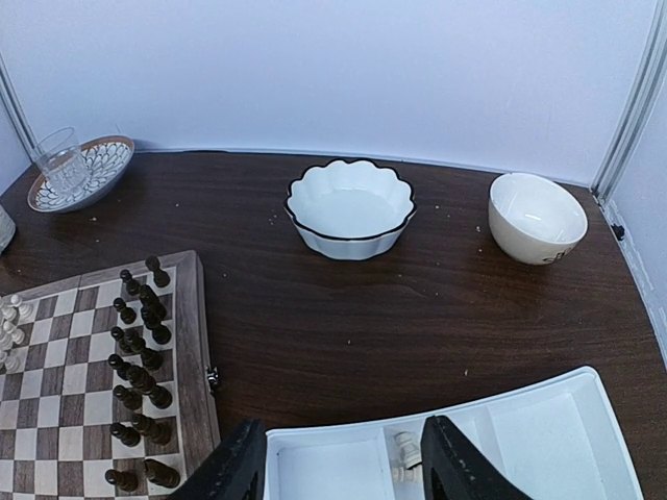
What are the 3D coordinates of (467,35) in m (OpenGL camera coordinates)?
(0.169, 0.278, -0.386)

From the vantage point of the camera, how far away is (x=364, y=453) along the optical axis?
23.3cm

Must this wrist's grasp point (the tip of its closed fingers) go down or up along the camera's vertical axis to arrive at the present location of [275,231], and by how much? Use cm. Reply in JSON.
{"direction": "up", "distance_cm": 7.3}

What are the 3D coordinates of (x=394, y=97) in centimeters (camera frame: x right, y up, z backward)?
(7.9, 21.3, -46.8)

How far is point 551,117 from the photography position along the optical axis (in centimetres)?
43.8

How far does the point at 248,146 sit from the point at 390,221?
0.973 feet

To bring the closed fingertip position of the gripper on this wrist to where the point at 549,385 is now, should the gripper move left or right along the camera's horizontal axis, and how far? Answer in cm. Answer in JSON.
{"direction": "right", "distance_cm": 16.3}

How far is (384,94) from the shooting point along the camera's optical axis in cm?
46.6

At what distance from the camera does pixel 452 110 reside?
0.466m

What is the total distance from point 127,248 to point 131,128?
301 mm

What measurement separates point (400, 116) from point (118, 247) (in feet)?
1.402

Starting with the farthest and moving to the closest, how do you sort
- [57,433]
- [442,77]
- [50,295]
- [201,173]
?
[201,173] > [442,77] > [50,295] > [57,433]

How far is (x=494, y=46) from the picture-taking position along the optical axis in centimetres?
38.7

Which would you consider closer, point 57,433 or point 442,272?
point 57,433

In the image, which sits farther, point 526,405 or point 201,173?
point 201,173

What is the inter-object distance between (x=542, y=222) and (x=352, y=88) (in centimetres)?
31.1

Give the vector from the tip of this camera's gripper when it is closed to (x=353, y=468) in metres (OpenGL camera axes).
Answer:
(0.009, -0.108, -0.134)

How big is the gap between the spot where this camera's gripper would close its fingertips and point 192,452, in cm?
18.6

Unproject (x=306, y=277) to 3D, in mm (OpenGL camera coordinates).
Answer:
(-32, -30, -355)

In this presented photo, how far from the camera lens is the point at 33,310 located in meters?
0.287

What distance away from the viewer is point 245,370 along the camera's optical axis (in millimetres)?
284

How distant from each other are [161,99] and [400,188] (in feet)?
1.393

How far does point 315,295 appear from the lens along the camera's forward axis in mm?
341

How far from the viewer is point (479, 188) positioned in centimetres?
46.0

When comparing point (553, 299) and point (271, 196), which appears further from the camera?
point (271, 196)

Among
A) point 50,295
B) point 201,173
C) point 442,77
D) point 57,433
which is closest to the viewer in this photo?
point 57,433

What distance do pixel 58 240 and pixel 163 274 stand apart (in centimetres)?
25.3
